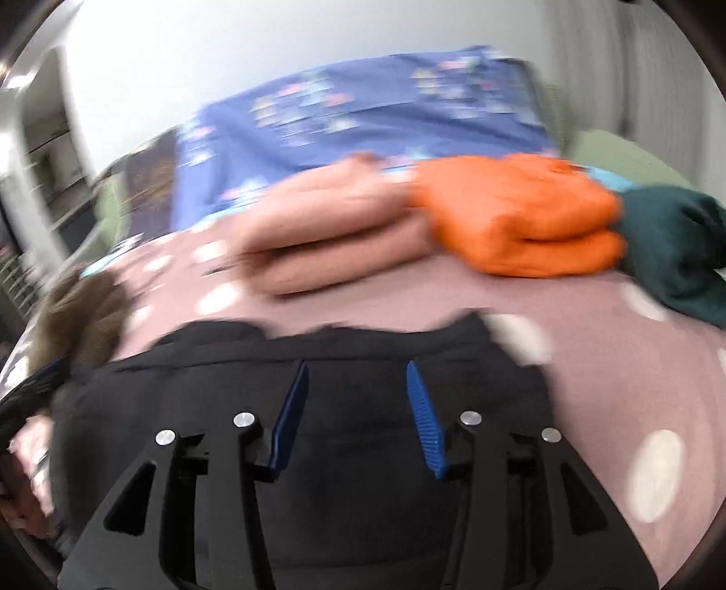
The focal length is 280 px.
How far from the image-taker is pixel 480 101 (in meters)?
0.775

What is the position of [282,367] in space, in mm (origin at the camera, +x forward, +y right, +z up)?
(178, -52, -47)

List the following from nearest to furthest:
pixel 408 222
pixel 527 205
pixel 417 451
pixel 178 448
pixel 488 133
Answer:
pixel 178 448 < pixel 417 451 < pixel 527 205 < pixel 408 222 < pixel 488 133

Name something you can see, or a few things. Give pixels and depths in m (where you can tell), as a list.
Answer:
- orange jacket (522, 218): 0.231 m
- dark green garment (672, 241)

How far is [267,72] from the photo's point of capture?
0.841 meters

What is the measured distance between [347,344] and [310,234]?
131mm

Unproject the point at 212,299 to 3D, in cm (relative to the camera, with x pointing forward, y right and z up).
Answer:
(34.8, -20.1, -0.3)

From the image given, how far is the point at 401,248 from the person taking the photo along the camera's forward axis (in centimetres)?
29.3

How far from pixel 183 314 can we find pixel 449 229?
0.362 m

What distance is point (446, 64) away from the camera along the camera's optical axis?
73.3 centimetres

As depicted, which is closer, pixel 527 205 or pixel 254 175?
pixel 527 205

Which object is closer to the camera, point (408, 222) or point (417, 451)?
point (417, 451)

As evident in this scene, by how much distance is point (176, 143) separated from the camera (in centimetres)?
90.0

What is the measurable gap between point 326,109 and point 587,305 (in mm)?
992

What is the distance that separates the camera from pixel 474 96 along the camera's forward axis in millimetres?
772

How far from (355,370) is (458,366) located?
6.7cm

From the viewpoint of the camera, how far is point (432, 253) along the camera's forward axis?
1.048 ft

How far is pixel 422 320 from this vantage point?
0.250m
